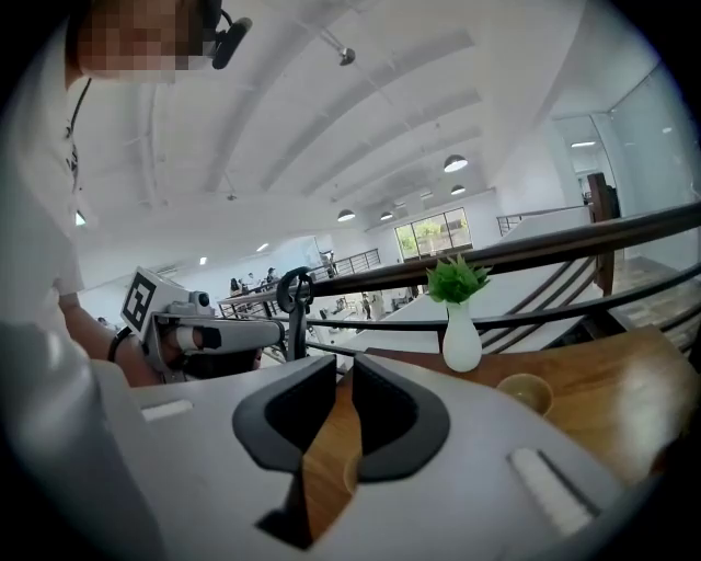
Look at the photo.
Give the depth of pixel column 200, row 201 relative to the camera.

10.5 feet, roughly.

Tell me how far into the scene pixel column 455, row 344 sits, measured from the camera.

1.1 feet.

Can you measure pixel column 461, row 359 to pixel column 227, row 138?

Best guess: 12.7 feet.

Which is closer to where the photo was taken from, pixel column 375, row 198 or pixel column 423, row 126?

That's pixel column 423, row 126.

Depth check: which is nearer the camera, pixel column 218, row 180 or pixel column 461, row 359?

Pixel column 461, row 359 sits closer.

